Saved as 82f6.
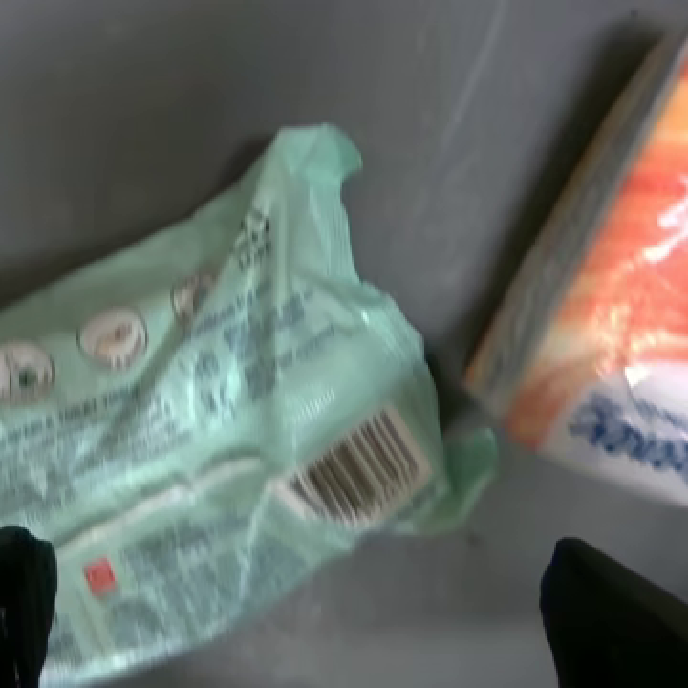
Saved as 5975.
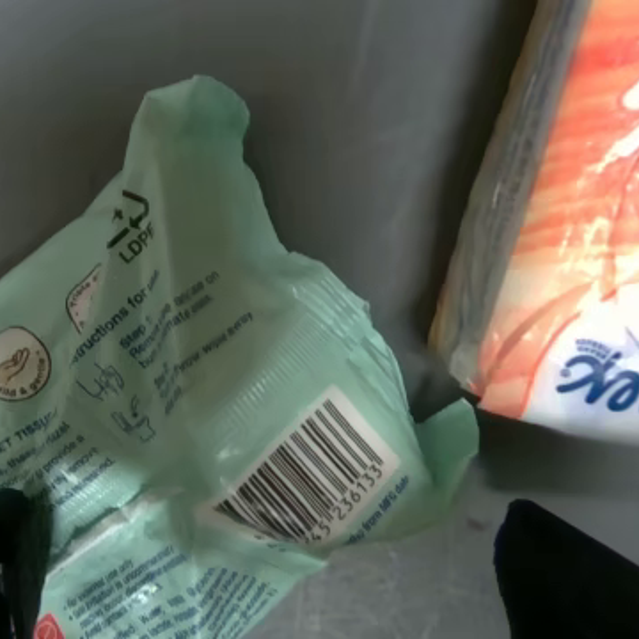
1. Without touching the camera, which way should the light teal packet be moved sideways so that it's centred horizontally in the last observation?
Right
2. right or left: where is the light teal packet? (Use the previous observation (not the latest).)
Left
